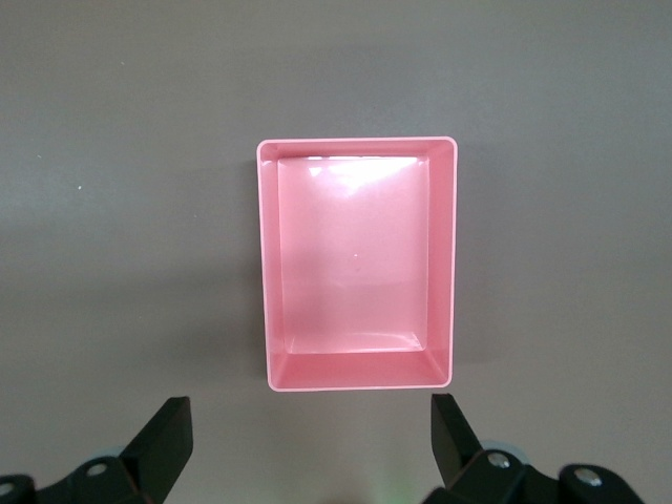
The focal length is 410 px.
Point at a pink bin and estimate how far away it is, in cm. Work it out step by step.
Location: (271, 273)
Edge pixels: (356, 138), (361, 389)
Size in pixels = sqrt((361 - 356)^2 + (389 - 138)^2) = 251 px
Actual size: about 32.1 cm
Distance from the camera = focal length * actual size / size in pixels = 410 * 32.1 / 251 = 52.4 cm
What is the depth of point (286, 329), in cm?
62.1
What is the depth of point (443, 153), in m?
0.521
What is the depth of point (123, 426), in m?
0.644
